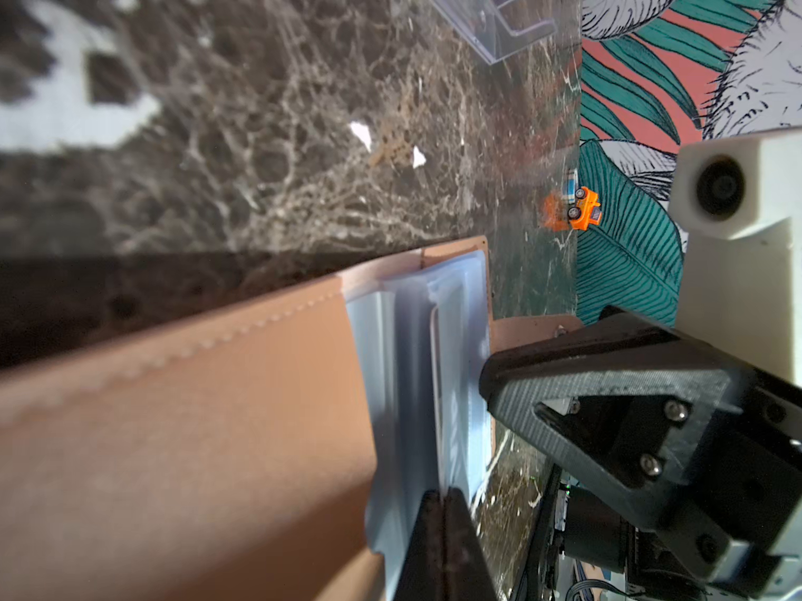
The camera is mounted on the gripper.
Q1. What's the distance between the gripper's fingertips and the orange toy car seen at [583, 214], in inches? A rough figure will do. Just the number.
A1. 16

